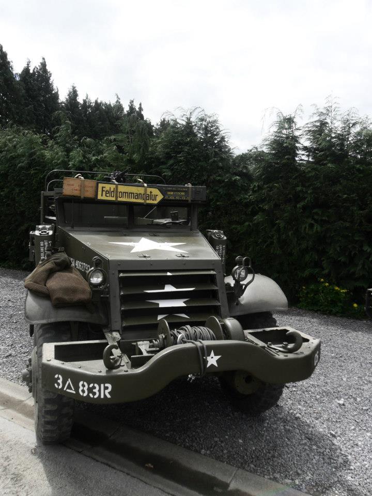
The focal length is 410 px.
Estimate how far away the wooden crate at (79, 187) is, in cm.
410.2
